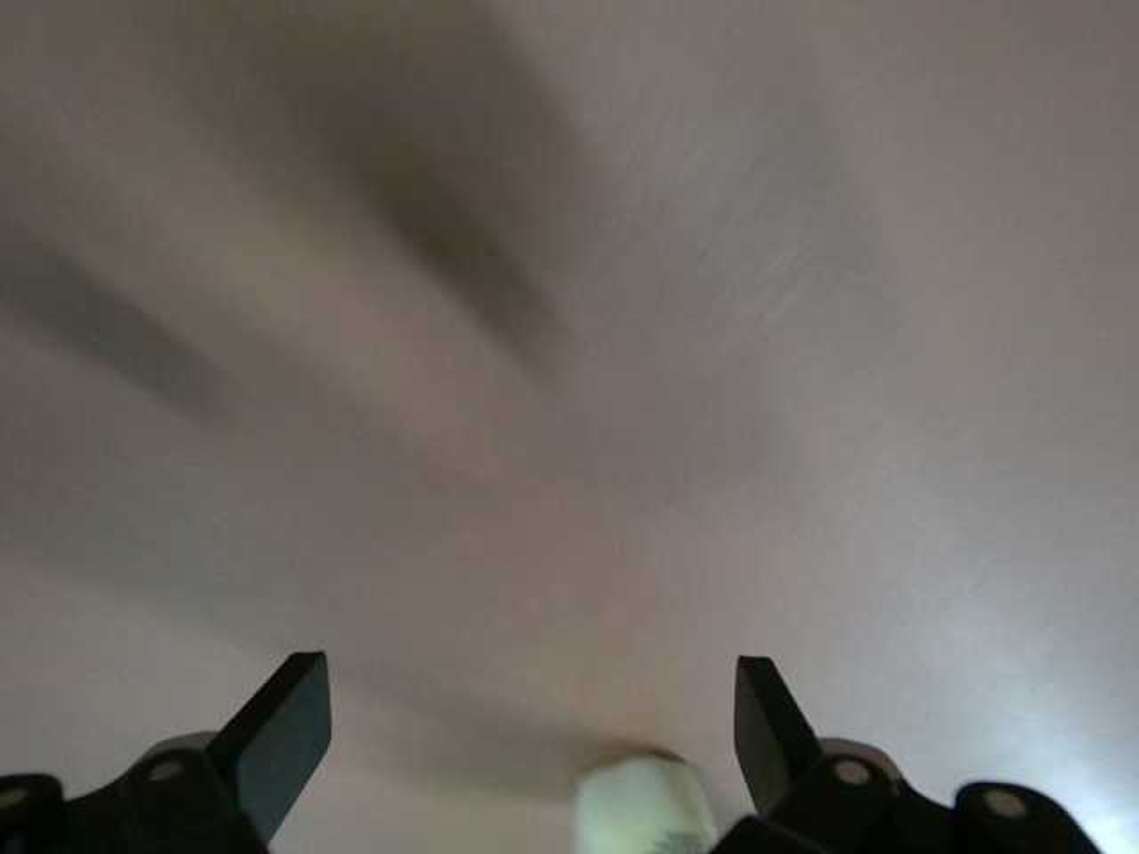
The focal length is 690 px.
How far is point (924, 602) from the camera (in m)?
0.309
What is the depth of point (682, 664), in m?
0.311
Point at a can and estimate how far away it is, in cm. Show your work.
Pixel: (645, 806)
Opposite edges: (573, 802), (707, 802)
Span in pixels = 707 - 573 = 134 px
Actual span ~ 7.1 cm
Depth = focal length * actual span / span in pixels = 690 * 7.1 / 134 = 36.6 cm
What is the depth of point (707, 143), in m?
0.157
